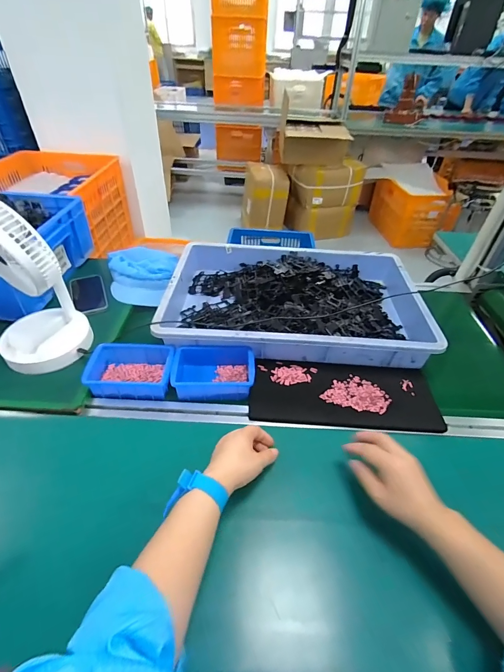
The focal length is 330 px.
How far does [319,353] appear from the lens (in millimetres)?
649

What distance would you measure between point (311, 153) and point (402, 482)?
2306 millimetres

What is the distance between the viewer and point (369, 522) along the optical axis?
45.1 centimetres

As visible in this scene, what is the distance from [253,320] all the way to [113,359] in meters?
0.300

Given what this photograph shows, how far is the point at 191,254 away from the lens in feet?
2.912

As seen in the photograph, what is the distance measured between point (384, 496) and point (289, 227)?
2556 mm

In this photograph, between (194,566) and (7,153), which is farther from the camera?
(7,153)

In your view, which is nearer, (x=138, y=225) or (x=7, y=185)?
(x=7, y=185)

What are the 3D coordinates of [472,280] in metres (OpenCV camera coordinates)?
(0.599, -0.151, 0.890)

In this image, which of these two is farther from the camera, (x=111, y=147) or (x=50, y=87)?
(x=111, y=147)

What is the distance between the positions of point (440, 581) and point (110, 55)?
2015mm

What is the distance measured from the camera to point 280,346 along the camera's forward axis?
65.3cm

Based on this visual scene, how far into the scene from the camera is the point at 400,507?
40.8cm

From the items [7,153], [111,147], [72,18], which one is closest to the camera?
[72,18]

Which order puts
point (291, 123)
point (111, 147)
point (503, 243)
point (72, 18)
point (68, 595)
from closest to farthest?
point (68, 595) → point (503, 243) → point (72, 18) → point (111, 147) → point (291, 123)

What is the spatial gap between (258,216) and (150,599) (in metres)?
2.445

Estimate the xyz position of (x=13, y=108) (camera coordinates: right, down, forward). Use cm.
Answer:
(-95.9, -91.5, 132.2)

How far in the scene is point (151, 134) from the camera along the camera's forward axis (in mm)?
1761

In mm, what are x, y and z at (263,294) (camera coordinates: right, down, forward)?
(28, -99, 780)

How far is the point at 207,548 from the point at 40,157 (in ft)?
5.673

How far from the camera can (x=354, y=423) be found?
1.872 ft

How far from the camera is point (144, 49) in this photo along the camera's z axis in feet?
4.934

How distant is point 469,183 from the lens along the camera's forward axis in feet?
6.455
